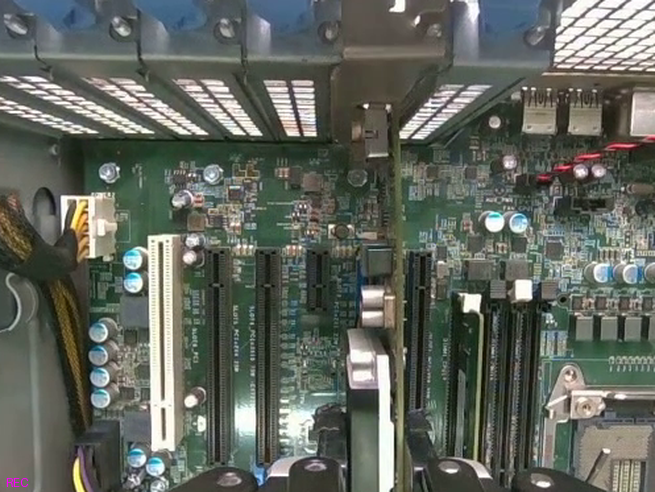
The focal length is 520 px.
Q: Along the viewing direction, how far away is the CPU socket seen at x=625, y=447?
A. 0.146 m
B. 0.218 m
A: B.
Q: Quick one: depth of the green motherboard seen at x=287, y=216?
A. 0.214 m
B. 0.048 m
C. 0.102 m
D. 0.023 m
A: A.
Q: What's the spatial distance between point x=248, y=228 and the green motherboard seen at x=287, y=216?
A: 0.017 m
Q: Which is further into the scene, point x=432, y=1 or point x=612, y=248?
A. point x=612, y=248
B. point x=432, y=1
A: A.
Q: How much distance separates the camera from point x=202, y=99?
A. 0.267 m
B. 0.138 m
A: B.
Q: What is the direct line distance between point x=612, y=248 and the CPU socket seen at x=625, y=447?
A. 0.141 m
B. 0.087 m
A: B.
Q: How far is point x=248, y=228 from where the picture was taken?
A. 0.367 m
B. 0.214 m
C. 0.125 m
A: B.
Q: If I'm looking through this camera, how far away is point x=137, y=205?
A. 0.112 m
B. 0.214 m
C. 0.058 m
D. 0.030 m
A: B.
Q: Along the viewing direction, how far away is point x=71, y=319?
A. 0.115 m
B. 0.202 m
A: B.
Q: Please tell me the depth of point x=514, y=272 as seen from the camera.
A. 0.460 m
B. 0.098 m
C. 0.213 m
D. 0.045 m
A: C.
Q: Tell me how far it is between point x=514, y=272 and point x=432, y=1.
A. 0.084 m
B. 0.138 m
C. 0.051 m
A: B.
